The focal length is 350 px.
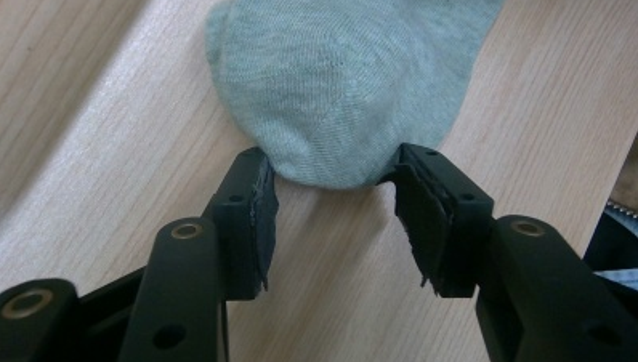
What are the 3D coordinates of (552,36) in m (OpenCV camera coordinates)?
(0.088, -0.055, 0.132)

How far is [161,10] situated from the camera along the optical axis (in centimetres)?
10.3

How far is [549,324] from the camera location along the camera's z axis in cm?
5.0

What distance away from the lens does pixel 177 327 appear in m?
0.049

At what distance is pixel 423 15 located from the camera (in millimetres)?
111

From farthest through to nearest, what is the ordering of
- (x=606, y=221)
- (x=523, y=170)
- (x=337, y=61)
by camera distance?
(x=606, y=221)
(x=523, y=170)
(x=337, y=61)

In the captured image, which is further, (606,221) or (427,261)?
(606,221)

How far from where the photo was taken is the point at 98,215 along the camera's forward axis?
99 mm

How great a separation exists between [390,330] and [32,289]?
0.098m

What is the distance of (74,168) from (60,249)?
0.90 inches

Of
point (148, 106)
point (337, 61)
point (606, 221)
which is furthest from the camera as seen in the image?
point (606, 221)

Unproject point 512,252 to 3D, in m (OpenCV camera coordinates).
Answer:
(0.034, 0.013, 0.062)

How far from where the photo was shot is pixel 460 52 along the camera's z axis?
0.121 meters

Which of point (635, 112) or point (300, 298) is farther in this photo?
point (635, 112)

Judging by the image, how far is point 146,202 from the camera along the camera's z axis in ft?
0.333

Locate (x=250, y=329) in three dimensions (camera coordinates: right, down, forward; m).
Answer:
(-0.021, 0.046, 0.107)

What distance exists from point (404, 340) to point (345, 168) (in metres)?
0.064

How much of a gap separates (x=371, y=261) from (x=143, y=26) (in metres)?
0.102

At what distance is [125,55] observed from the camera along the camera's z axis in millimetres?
101

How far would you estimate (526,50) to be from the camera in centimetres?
12.9

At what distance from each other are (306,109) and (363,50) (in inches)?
0.79

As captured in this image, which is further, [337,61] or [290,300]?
[290,300]

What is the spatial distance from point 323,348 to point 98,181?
0.278ft
